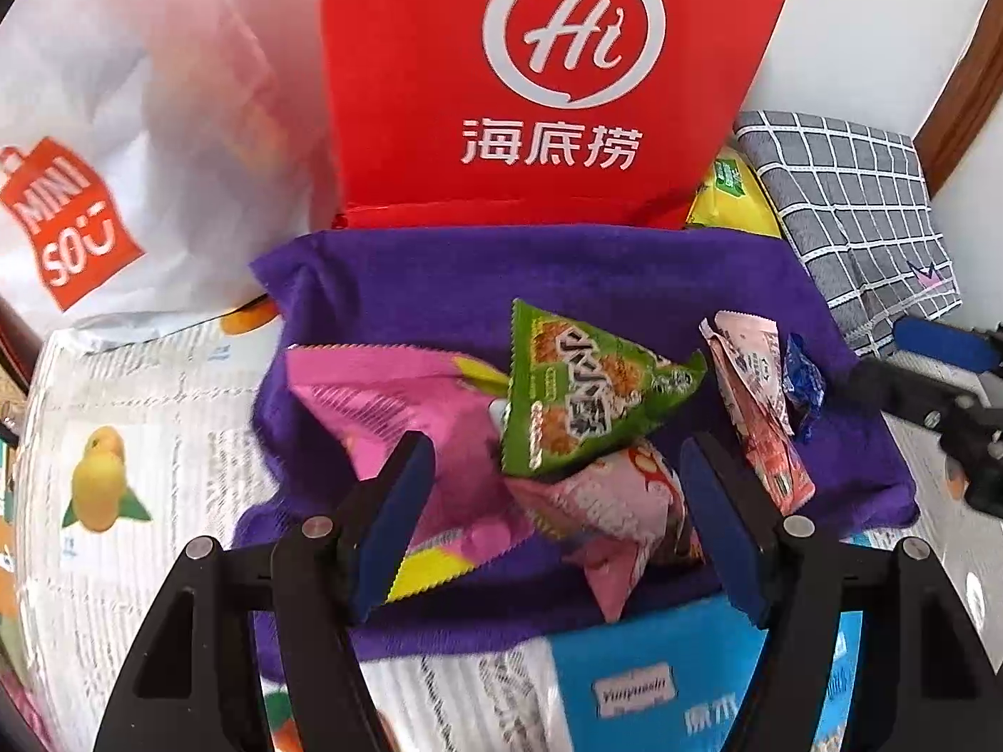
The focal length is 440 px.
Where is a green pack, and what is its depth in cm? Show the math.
Pixel: (586, 389)
Opposite edges: (510, 387), (683, 401)
Size in pixels = √((683 - 510)² + (401 - 387)²) = 174 px
Real size ≈ 6.9 cm
Distance from the camera = focal length × real size / size in pixels = 440 × 6.9 / 174 = 17.4 cm
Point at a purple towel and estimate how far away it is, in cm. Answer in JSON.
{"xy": [440, 289], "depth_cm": 24.8}
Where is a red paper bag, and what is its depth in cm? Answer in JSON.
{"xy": [551, 15], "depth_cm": 15.6}
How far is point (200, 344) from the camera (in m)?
0.200
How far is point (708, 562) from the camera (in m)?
0.169
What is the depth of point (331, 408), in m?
0.150
